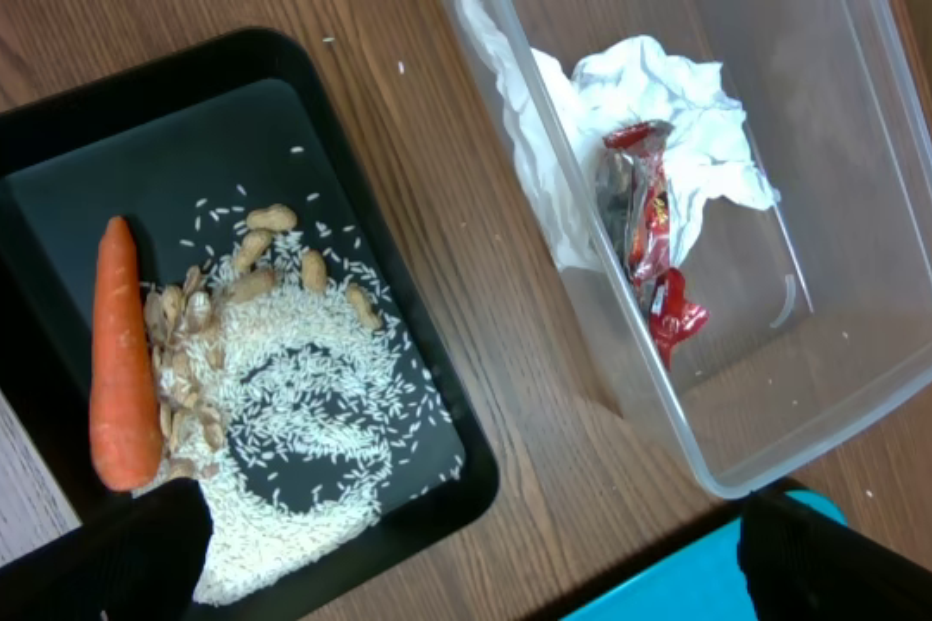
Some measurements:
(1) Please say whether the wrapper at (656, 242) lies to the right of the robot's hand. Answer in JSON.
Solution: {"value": true}
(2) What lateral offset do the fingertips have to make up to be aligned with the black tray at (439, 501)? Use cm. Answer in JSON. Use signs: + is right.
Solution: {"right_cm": -2}
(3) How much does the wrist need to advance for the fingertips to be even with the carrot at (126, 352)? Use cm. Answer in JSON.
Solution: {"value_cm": 16}
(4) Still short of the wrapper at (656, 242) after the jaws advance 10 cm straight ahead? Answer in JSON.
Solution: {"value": true}
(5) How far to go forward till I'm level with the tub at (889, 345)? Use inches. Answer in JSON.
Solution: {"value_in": 8}
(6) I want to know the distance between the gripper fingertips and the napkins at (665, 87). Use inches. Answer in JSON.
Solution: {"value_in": 12}
